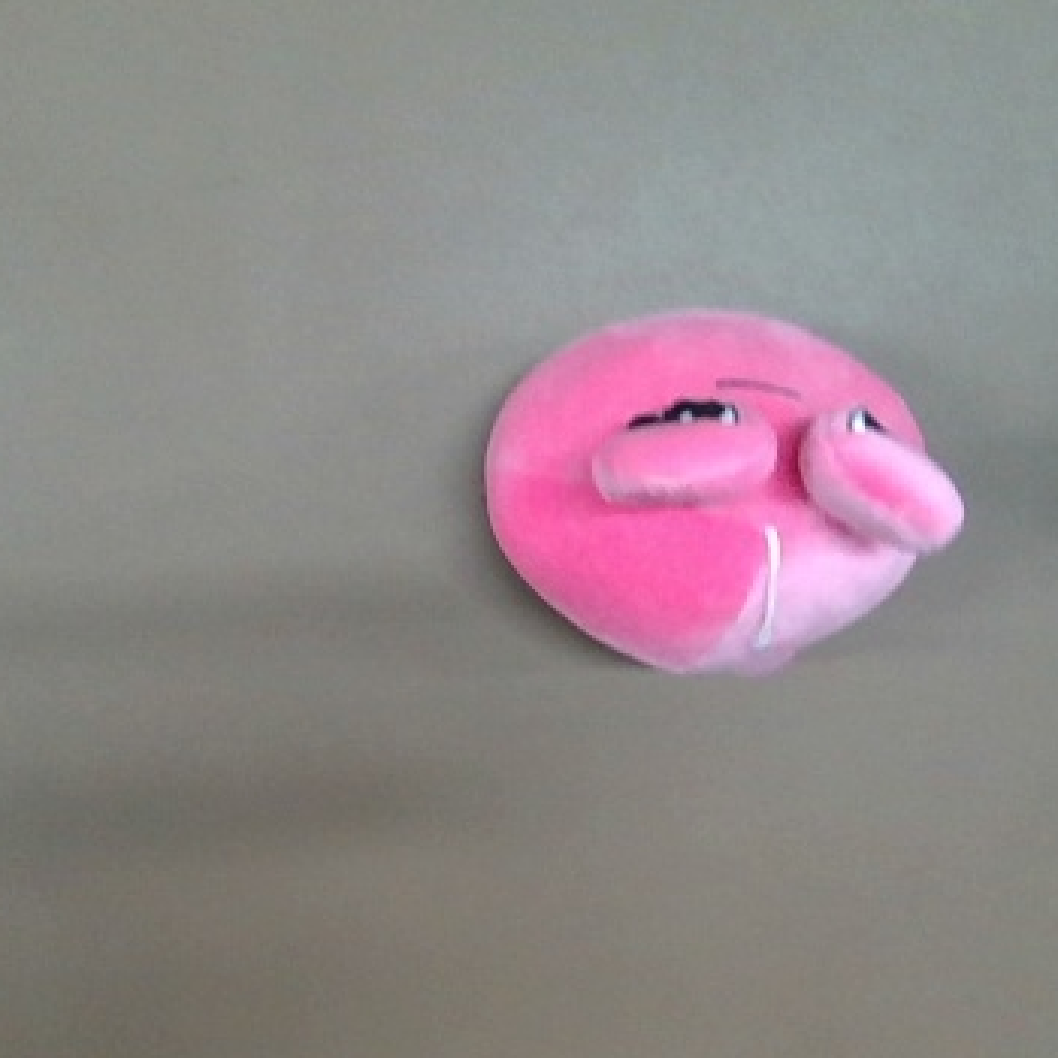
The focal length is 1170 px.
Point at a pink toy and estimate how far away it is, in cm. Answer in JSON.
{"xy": [708, 482], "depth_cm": 40.6}
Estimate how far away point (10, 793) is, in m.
0.643
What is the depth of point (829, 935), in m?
0.626
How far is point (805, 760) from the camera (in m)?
0.603
